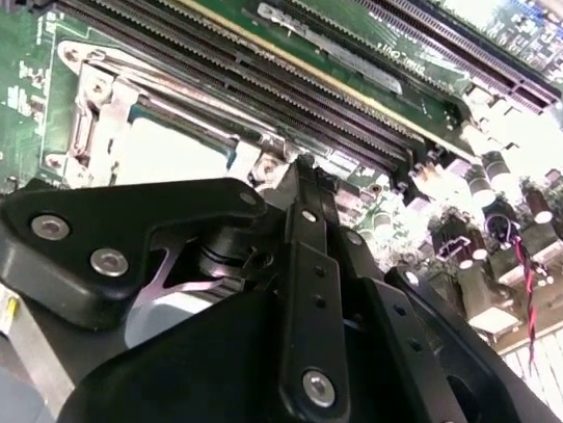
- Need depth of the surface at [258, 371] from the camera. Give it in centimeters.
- Approximately 7.0 cm.
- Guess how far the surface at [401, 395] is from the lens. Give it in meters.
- Approximately 0.071 m.
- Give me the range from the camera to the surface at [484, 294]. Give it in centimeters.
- Approximately 18.2 cm.
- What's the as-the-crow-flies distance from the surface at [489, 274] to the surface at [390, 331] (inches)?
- Approximately 5.0 in.
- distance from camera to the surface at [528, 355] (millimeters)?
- Approximately 172 mm.
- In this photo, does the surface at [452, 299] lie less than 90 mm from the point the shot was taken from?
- No.
